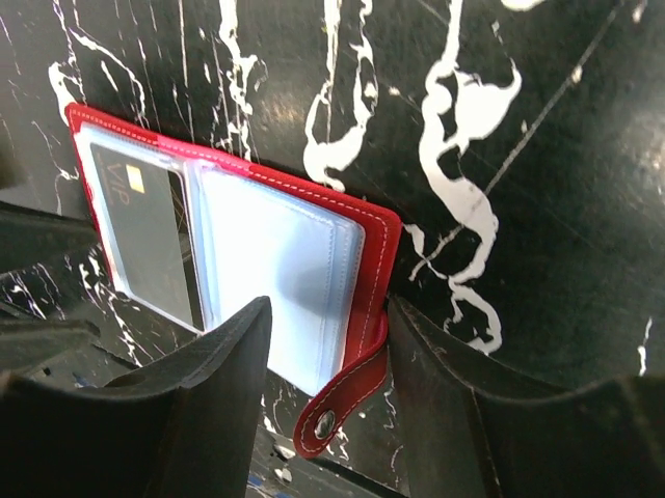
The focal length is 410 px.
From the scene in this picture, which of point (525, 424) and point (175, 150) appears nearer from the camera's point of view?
point (525, 424)

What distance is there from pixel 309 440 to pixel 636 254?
0.106 meters

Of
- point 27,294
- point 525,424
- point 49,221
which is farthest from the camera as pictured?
point 27,294

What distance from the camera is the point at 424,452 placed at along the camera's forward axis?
9.0 cm

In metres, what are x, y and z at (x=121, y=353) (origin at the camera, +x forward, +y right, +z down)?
(0.297, -0.156, 0.073)

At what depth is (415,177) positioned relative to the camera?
122mm

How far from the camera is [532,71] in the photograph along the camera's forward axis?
0.095m

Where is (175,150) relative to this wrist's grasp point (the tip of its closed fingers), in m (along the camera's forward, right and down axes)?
(0.008, -0.060, -0.060)

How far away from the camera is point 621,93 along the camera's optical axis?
3.52 inches

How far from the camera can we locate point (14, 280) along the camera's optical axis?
0.326 meters

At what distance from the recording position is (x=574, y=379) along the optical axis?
0.431 ft

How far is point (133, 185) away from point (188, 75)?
0.061 m

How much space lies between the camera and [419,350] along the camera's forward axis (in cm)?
9.6

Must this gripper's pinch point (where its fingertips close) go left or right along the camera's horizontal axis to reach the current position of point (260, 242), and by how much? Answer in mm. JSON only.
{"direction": "left", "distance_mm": 27}

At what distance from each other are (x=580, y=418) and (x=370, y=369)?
102mm

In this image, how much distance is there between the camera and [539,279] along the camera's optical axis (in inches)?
4.73

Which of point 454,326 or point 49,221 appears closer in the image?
point 454,326

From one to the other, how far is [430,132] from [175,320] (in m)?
0.169

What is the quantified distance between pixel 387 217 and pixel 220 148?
6.9cm

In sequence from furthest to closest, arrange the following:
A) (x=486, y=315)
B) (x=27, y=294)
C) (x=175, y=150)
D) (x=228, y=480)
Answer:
(x=27, y=294) → (x=175, y=150) → (x=486, y=315) → (x=228, y=480)

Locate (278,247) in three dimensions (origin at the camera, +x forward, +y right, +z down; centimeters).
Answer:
(15.6, -2.1, -0.2)

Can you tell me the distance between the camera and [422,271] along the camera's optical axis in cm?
13.8

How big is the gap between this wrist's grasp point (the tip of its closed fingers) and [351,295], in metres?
0.009

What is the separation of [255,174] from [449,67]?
0.247 feet

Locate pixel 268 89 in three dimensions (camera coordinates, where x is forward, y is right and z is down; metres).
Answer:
(0.130, -0.021, -0.052)

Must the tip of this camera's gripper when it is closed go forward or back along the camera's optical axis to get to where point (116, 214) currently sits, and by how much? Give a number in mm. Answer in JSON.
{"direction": "forward", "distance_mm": 46}

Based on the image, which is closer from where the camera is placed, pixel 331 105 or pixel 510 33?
pixel 510 33
